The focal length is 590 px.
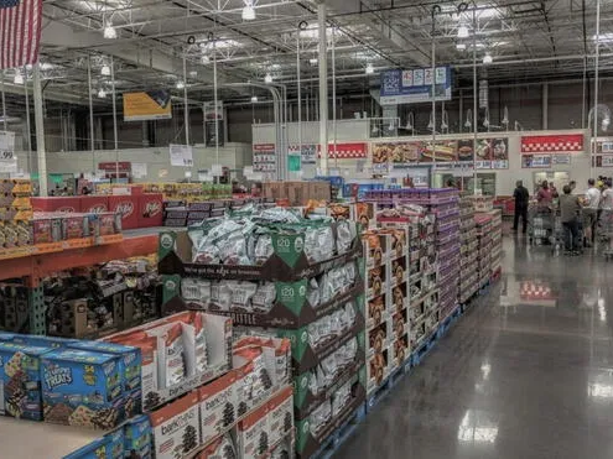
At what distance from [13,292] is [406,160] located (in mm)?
18491

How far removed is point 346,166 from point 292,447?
60.6ft

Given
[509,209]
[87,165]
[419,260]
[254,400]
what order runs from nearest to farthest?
[254,400], [419,260], [509,209], [87,165]

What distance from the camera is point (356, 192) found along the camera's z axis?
32.4 ft

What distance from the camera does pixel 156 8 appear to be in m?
15.5

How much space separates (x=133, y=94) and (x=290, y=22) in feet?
16.1

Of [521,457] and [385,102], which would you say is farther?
[385,102]

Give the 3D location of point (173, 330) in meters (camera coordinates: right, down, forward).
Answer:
(-0.64, 0.49, 2.92)

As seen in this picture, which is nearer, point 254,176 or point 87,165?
point 254,176

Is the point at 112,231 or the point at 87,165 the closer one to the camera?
the point at 112,231

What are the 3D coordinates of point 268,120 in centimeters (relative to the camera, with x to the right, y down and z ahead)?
(-186, -532, 2917)

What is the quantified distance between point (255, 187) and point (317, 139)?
10.7 metres

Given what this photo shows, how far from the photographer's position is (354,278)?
179 inches

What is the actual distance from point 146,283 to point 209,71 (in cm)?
1964

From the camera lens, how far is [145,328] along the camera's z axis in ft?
9.90

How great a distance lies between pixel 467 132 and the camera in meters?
22.6

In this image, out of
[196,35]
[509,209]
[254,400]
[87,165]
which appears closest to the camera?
[254,400]

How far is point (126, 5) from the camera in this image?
14666 millimetres

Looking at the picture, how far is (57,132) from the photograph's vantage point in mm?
33788

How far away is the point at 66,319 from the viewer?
3.42m

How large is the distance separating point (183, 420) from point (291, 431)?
1.09m

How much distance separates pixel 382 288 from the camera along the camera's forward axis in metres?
5.25

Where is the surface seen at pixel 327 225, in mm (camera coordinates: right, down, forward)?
(148, -26, 4123)
